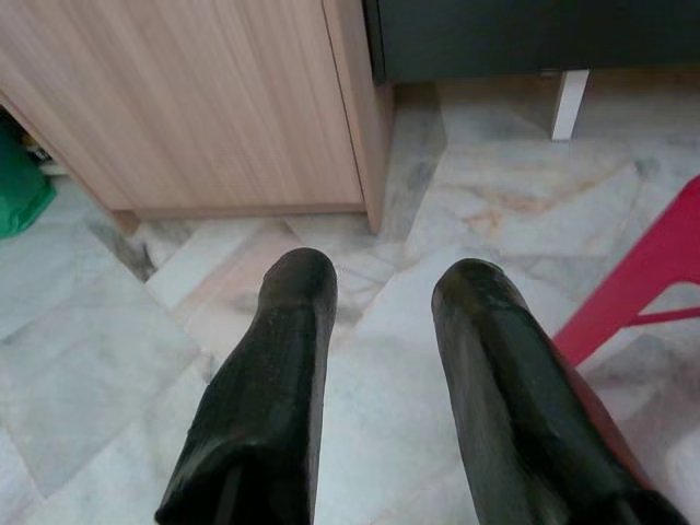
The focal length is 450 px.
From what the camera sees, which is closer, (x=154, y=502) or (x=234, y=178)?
(x=154, y=502)

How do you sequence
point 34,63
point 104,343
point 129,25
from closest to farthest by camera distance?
1. point 129,25
2. point 34,63
3. point 104,343

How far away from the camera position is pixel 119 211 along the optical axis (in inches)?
37.01

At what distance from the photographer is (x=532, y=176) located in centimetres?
90.5

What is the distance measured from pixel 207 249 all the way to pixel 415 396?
528mm

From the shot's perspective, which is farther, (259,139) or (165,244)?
(165,244)

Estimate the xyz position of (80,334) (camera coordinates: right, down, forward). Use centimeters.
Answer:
(-53.5, 14.1, 86.2)

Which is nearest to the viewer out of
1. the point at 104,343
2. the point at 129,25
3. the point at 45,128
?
the point at 129,25

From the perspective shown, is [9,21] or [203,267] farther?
[203,267]

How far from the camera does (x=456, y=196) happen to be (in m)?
0.908

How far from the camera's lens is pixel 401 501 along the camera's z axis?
23.51 inches

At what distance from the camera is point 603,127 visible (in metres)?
0.948

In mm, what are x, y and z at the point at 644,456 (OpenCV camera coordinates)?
(387, 258, 583)

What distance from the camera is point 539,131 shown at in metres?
0.977

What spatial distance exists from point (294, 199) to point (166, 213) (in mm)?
311

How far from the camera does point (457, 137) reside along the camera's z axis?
1010 mm

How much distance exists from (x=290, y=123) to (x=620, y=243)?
0.609 meters

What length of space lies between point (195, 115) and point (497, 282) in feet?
2.317

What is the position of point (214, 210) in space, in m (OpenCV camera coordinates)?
(-0.280, -0.105, 0.895)

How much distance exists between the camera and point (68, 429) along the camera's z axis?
749mm

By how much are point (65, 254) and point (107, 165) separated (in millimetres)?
319

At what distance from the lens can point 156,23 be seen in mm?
572

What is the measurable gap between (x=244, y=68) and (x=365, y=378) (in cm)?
49.8
